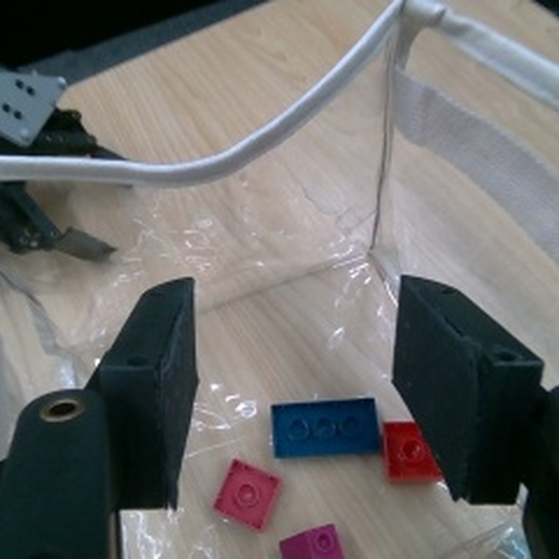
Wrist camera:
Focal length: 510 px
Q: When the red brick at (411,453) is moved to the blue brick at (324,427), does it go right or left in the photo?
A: Left.
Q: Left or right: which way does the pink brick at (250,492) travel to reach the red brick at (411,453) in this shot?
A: Right.
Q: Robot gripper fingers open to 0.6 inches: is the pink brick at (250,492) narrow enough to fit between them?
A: No.
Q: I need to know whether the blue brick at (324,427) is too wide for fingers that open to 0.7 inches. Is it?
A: Yes.
